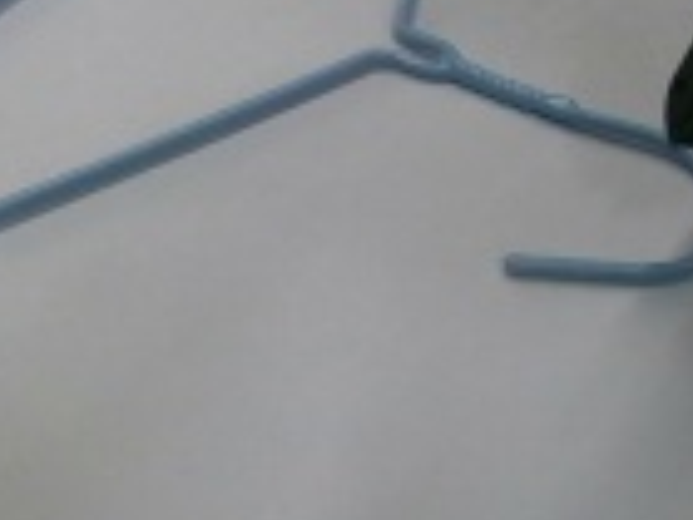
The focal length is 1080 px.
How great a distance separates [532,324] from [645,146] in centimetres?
6.9

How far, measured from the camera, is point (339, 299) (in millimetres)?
234

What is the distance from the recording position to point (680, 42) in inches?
12.14

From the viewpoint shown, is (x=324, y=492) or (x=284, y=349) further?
(x=284, y=349)

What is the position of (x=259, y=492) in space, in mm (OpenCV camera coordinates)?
(-16, 44, 199)

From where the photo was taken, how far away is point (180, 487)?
0.652 feet

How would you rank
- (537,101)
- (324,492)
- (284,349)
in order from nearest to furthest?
(324,492) < (284,349) < (537,101)

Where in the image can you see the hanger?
(418, 56)

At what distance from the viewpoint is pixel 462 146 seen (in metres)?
0.272

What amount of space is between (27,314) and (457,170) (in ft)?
0.353

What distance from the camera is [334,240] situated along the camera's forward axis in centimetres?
24.7

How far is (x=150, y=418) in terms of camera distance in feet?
0.686

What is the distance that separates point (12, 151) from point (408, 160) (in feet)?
0.315

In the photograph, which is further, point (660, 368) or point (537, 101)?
point (537, 101)

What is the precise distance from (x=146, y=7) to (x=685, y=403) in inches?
7.12

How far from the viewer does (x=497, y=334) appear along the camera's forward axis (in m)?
0.230

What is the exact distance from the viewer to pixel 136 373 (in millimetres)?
217

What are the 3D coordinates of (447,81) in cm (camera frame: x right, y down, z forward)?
(2.6, -4.6, 28.9)
